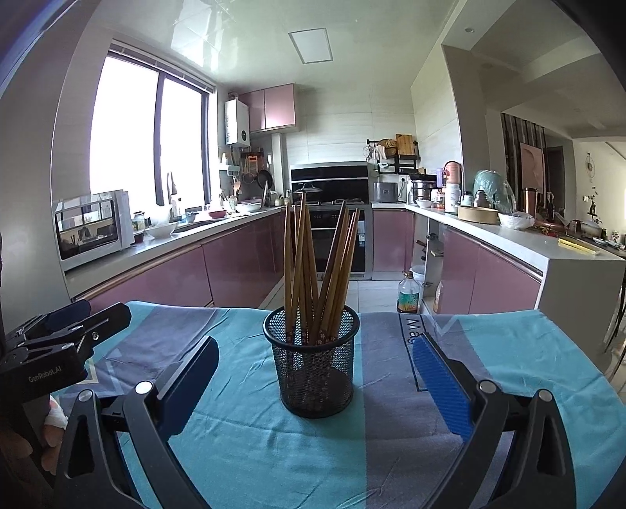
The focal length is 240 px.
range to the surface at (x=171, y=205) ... 55.2 inches
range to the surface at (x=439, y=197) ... 63.0 inches
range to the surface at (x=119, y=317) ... 4.8 inches
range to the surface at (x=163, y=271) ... 32.0 inches
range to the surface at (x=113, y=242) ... 27.0 inches
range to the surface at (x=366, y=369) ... 10.9 inches
